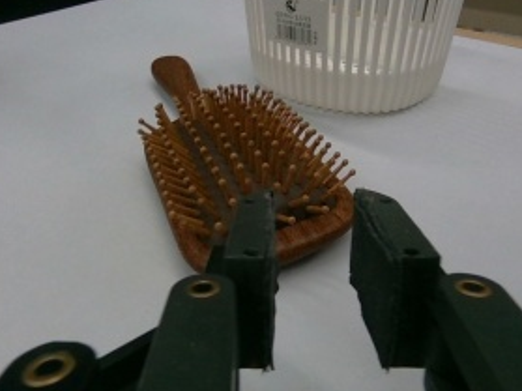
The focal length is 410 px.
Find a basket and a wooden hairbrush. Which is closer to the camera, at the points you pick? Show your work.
Basket: at (350, 32), depth ≈ 24.0 cm
Wooden hairbrush: at (238, 146), depth ≈ 20.4 cm
Compare the depths: 20.4 < 24.0
Closer to the camera: wooden hairbrush
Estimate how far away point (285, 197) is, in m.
0.177
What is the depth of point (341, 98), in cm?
26.9
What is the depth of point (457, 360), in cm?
6.1
